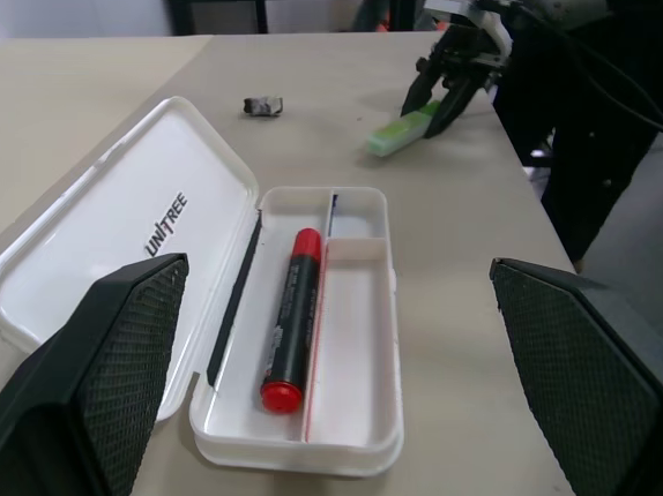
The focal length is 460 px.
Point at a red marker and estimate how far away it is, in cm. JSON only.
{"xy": [283, 384], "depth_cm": 17.5}
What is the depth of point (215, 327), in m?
0.21
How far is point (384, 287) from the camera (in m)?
0.24
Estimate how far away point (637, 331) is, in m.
0.06
